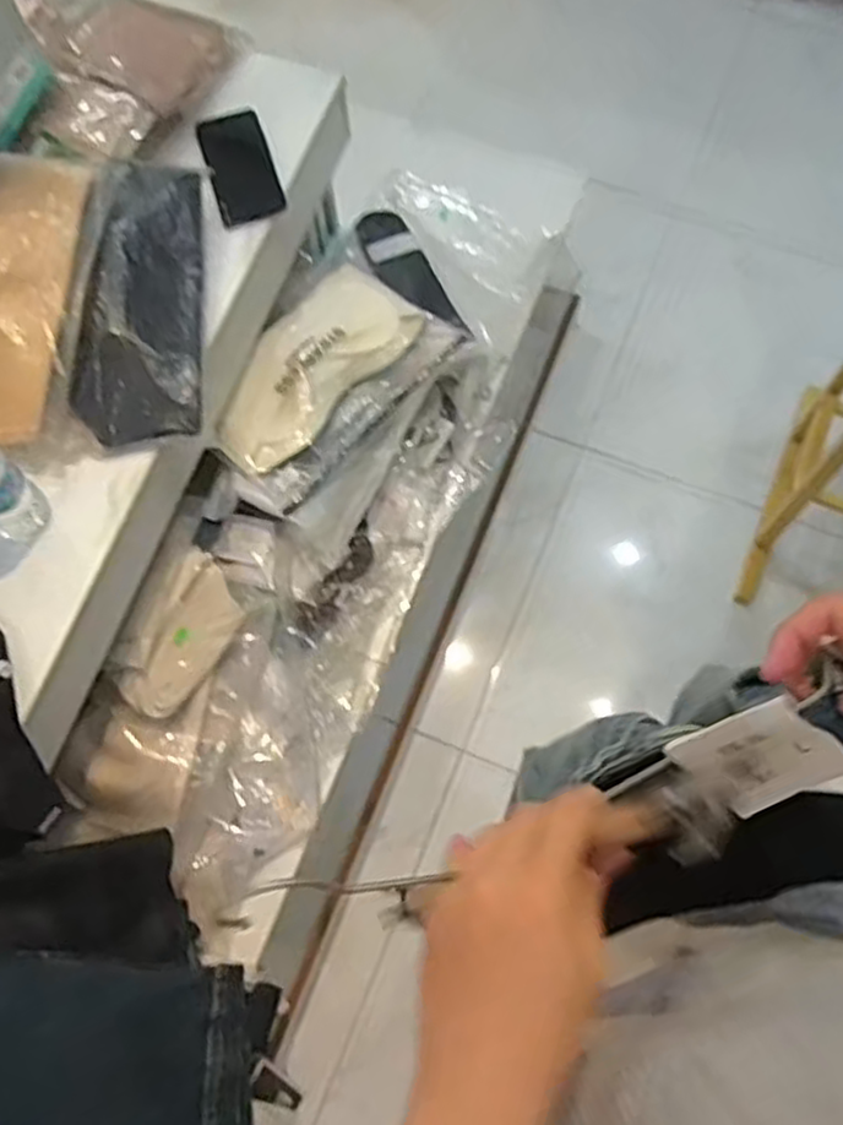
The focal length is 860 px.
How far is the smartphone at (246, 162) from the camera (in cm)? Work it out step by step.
Opposite edges: (224, 115), (258, 221)
Actual span across the view ≈ 13.5 cm
Span in the image = sqrt((258 - 224)^2 + (221 - 115)^2) = 111 px
Distance = focal length * actual span / span in the image = 860 * 13.5 / 111 = 104.6 cm
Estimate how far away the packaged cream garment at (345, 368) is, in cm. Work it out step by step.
Opposite edges: (226, 460), (431, 266)
Actual span across the view ≈ 36.7 cm
Span in the image = sqrt((431 - 226)^2 + (460 - 266)^2) = 282 px
Distance = focal length * actual span / span in the image = 860 * 36.7 / 282 = 111.9 cm
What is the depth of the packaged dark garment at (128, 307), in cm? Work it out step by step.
Opposite edges: (141, 165), (133, 446)
Actual span across the view ≈ 30.8 cm
Span in the image = sqrt((141 - 133)^2 + (446 - 165)^2) = 281 px
Distance = focal length * actual span / span in the image = 860 * 30.8 / 281 = 94.3 cm
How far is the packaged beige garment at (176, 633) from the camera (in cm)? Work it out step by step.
Opposite edges: (224, 573), (126, 704)
Actual span across the view ≈ 20.2 cm
Span in the image = sqrt((224 - 126)^2 + (704 - 573)^2) = 164 px
Distance = focal length * actual span / span in the image = 860 * 20.2 / 164 = 105.9 cm
